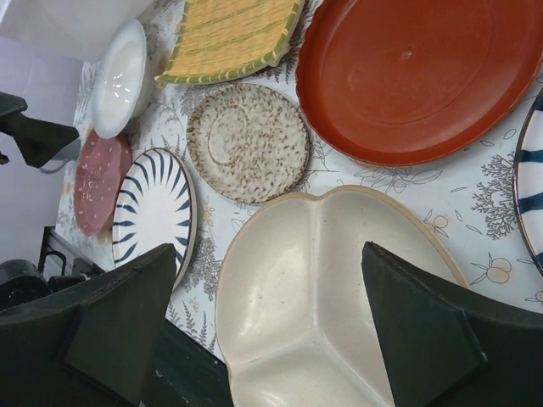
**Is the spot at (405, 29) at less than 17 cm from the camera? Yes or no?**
No

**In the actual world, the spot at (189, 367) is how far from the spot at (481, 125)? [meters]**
0.364 m

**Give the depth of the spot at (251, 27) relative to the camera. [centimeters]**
34.8 cm

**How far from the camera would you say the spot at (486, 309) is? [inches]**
2.9 in

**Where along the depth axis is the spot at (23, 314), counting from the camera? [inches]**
2.7 in

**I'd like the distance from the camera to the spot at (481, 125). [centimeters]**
19.4 cm

